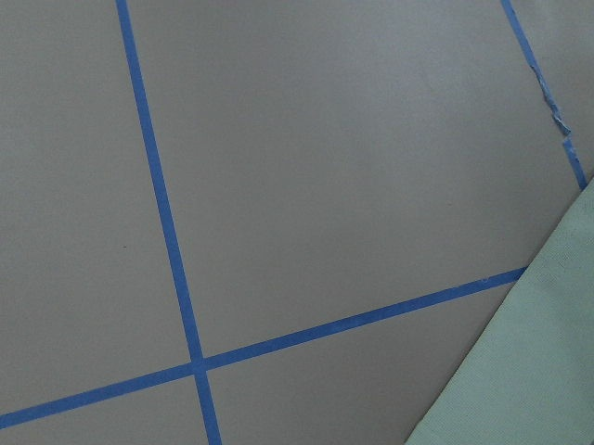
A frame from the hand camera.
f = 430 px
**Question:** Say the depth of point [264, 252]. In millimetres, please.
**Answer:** About 381 mm.

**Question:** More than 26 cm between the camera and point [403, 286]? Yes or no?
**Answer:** Yes.

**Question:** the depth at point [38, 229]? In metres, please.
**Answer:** About 0.366 m.

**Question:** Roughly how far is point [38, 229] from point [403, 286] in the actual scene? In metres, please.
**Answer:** About 0.319 m.

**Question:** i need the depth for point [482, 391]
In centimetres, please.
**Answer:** About 37.2 cm.

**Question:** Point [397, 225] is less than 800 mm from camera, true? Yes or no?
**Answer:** Yes.

